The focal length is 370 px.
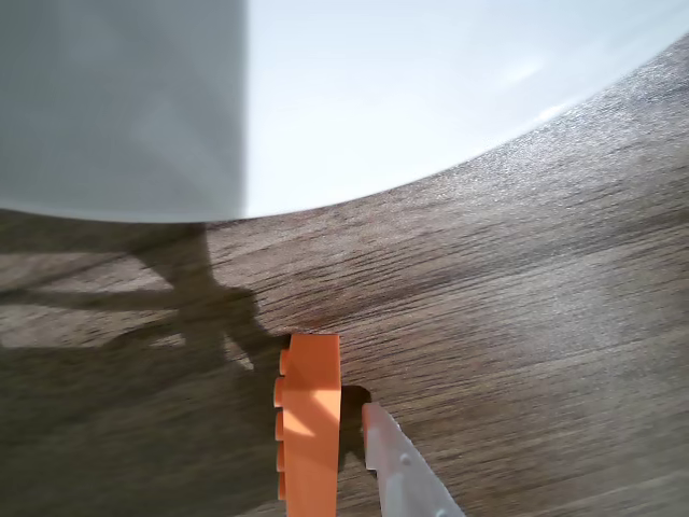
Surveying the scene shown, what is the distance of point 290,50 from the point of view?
57 mm

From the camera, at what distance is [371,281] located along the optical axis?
0.294 feet

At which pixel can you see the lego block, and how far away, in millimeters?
(311, 424), 82 millimeters

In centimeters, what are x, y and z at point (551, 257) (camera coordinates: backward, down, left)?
(-8.7, -0.6, -5.5)

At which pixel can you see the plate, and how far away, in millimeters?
(452, 96), 56 millimeters

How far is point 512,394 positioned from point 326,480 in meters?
0.055

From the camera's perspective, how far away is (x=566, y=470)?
0.111 metres

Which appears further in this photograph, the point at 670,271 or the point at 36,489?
the point at 36,489

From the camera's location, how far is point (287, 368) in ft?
0.278

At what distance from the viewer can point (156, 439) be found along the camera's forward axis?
108 millimetres

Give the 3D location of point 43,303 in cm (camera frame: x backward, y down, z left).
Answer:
(-9.3, 0.5, 6.7)

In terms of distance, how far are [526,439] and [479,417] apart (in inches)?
0.65

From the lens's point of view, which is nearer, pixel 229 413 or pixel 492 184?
pixel 492 184

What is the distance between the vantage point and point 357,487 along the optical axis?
0.114 meters

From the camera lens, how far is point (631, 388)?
100mm

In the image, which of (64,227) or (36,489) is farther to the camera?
(36,489)

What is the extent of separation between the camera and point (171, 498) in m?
0.116

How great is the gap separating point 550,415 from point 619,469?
0.033 meters

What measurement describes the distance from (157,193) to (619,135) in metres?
0.092
